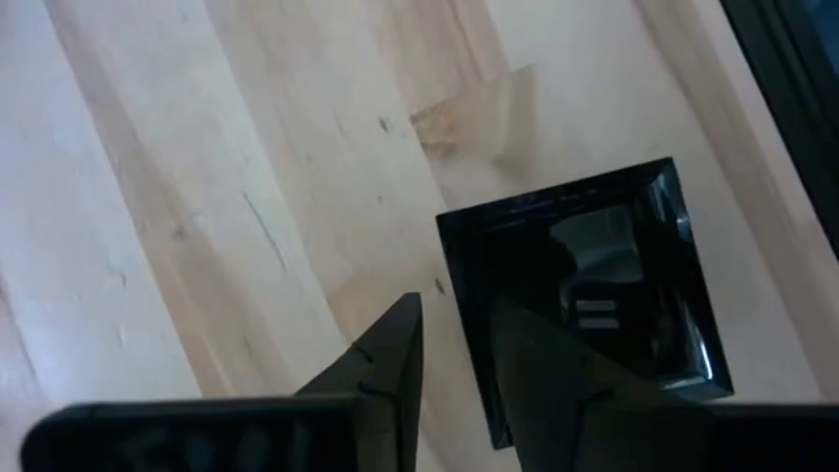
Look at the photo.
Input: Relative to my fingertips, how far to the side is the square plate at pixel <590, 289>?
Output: That's 3.4 cm to the right.
